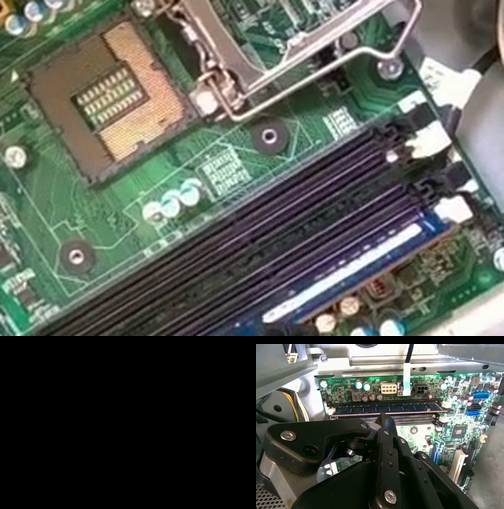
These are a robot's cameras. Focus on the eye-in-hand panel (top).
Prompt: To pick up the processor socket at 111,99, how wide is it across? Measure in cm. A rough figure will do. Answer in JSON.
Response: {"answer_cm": 4}

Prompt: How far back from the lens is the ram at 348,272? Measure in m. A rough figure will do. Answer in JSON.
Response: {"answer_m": 0.19}

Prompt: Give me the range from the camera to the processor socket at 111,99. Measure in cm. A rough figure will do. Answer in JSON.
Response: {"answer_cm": 21}

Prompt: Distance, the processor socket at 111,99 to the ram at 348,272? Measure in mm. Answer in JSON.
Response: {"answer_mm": 91}

